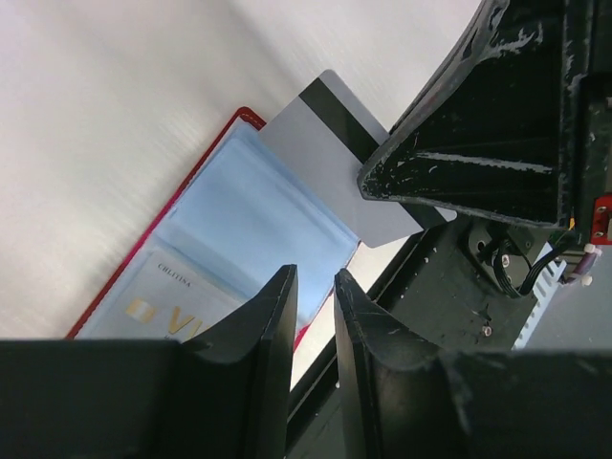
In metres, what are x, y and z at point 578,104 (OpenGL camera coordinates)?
(0.069, 0.032, -0.095)

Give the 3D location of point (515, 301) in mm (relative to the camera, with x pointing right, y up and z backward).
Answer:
(163, -57, -294)

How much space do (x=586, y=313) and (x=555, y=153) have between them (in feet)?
1.05

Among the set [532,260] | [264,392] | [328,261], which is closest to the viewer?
[264,392]

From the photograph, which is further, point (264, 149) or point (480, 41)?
point (264, 149)

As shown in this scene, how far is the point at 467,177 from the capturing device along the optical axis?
0.14 meters

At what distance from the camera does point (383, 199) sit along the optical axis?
0.17 m

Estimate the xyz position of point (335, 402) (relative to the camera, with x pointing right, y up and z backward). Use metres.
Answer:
(0.015, -0.106, -0.228)

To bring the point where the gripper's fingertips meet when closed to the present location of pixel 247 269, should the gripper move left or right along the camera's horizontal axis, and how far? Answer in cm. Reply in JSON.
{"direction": "left", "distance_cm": 3.5}

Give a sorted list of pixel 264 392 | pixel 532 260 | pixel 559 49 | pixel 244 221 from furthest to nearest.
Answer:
1. pixel 532 260
2. pixel 244 221
3. pixel 559 49
4. pixel 264 392

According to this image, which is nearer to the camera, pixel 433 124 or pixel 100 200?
pixel 433 124

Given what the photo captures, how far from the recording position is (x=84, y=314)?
17.0 cm

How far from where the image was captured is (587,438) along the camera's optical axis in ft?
0.09

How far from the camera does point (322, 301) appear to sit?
0.22 meters

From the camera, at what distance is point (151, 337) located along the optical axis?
0.18 m

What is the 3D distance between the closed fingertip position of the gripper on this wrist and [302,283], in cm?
6.3

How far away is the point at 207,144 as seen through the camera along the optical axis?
19.5cm

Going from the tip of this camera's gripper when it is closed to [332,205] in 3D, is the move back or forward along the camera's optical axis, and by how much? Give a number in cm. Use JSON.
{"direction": "forward", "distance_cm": 4.2}

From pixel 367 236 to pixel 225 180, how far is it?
7.9cm

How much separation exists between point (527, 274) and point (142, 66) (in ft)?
0.98

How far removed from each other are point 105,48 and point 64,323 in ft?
0.42

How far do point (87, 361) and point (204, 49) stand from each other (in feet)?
0.64

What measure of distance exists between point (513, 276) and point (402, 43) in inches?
7.48

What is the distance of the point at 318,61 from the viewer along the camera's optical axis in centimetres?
22.3

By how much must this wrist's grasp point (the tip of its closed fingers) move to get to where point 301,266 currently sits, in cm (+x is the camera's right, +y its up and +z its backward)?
(-0.6, -0.1, -6.2)

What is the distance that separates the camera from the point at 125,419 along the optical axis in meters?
0.03

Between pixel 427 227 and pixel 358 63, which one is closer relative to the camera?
pixel 427 227
